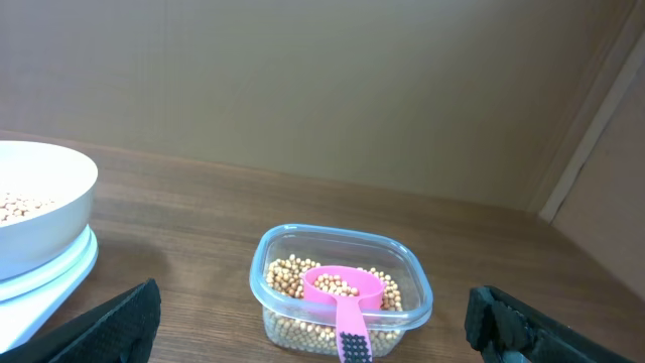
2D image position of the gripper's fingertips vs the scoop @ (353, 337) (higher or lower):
higher
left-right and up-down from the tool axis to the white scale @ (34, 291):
left by 9.3 inches / down by 4.9 inches
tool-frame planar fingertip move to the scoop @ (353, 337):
right by 0.8 inches / down by 4.2 inches
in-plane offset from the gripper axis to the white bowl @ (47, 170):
left by 11.3 inches / down by 2.4 inches
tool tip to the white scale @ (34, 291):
11.8 inches
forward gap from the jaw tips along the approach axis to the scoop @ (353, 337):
3.0 inches
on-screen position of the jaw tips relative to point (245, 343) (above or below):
above
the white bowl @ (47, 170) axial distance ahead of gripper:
9.5 inches
